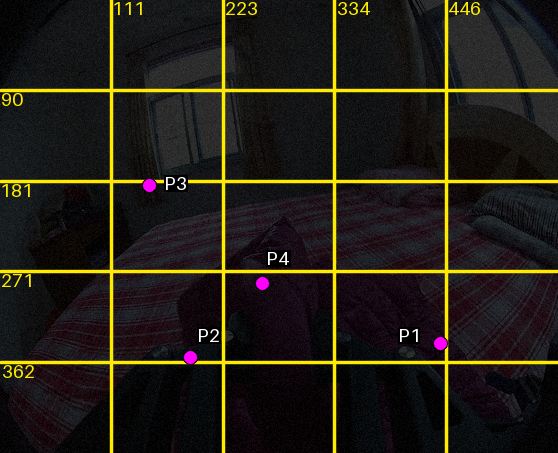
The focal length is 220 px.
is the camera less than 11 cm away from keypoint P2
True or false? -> True.
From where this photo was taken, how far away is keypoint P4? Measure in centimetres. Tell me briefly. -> I'd estimate 9.5 cm.
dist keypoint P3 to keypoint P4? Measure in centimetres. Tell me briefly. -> Around 236.5 cm, point to point.
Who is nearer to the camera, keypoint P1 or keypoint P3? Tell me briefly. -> Closer: keypoint P1
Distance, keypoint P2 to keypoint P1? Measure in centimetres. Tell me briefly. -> About 32.9 cm.
